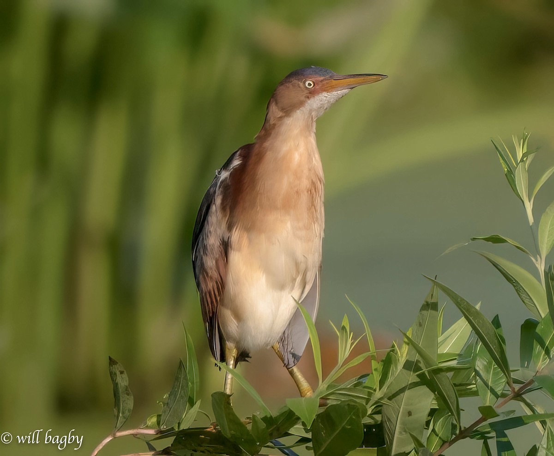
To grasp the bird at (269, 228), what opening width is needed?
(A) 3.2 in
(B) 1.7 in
(A)
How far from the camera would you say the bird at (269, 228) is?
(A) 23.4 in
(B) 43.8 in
(A)
